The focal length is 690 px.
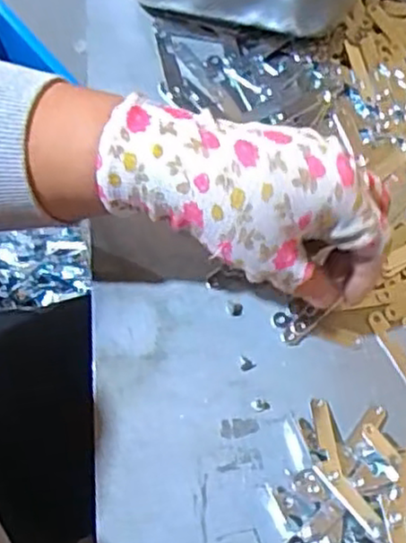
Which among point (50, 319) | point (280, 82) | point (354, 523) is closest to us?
point (354, 523)

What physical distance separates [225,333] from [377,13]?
245mm

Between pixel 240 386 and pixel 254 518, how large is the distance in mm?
74

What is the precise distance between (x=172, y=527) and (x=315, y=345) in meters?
0.13

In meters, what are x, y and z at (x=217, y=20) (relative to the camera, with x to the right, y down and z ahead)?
(0.010, -0.161, 0.471)

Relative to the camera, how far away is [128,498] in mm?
370

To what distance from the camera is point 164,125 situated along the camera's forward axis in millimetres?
322

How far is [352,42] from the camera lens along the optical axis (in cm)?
47.2

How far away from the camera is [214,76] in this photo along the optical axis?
0.47 m

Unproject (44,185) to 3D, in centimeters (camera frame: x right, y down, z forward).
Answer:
(-7.4, -3.9, 33.3)

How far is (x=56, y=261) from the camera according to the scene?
1020 mm

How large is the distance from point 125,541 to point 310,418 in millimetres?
122

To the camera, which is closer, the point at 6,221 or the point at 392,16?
the point at 6,221

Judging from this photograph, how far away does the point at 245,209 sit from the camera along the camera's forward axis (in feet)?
1.03

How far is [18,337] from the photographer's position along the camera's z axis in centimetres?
58.5

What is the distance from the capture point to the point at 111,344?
40.1cm

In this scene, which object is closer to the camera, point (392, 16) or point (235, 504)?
point (235, 504)

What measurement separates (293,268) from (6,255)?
2.506ft

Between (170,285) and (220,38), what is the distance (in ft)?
0.59

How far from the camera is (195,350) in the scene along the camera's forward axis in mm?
401

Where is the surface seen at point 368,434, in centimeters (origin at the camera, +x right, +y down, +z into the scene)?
(9.0, 8.9, 36.2)

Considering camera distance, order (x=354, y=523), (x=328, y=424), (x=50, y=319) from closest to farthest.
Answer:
(x=354, y=523)
(x=328, y=424)
(x=50, y=319)

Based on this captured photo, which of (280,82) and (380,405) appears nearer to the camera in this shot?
(380,405)
